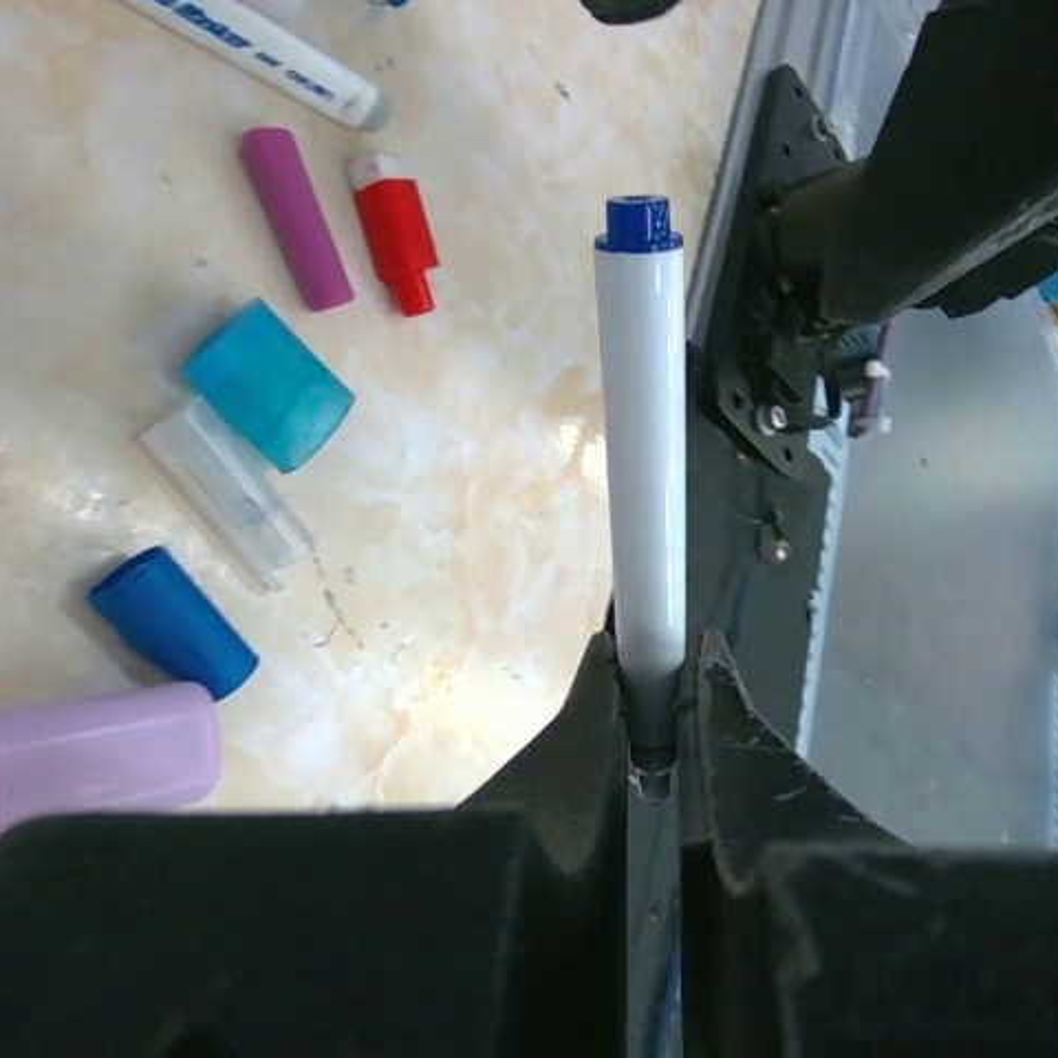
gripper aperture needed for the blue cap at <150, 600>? 0.016 meters
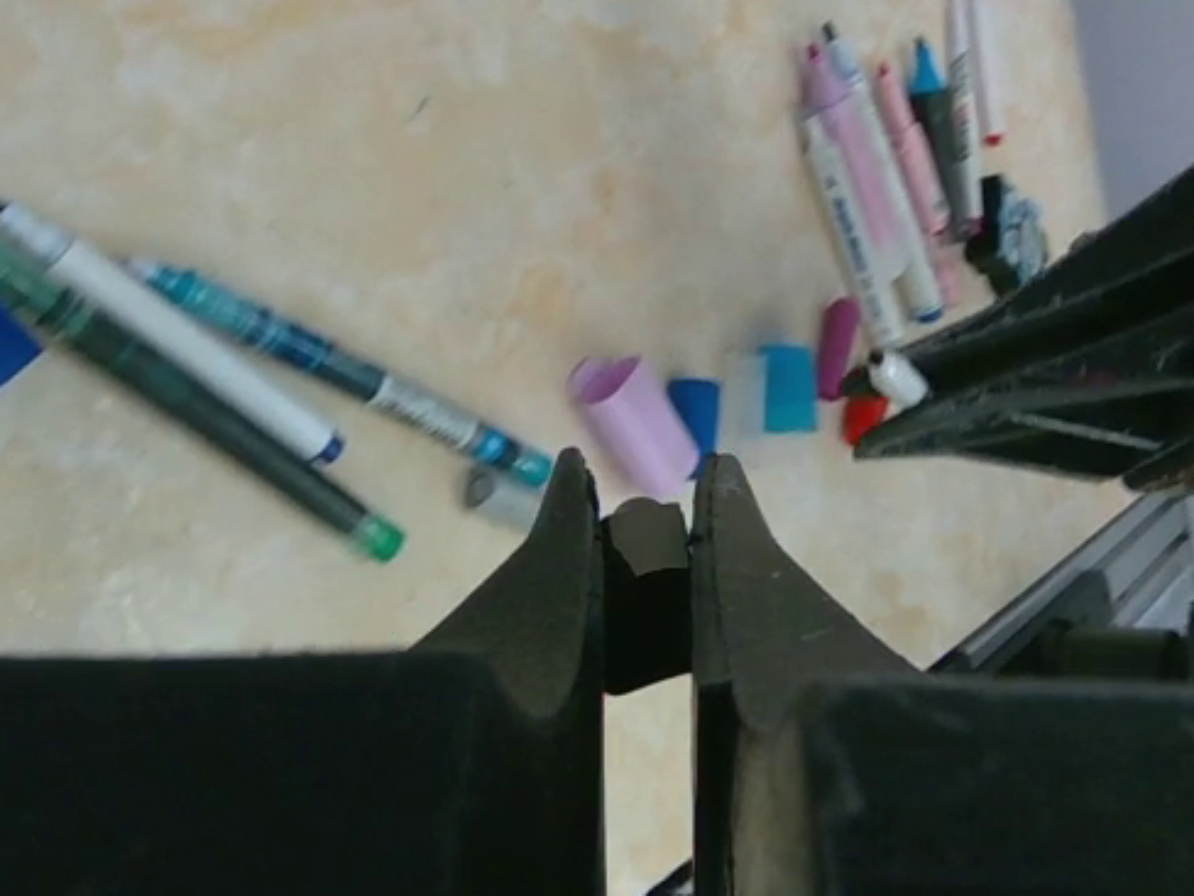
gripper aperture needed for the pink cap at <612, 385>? 0.023 meters
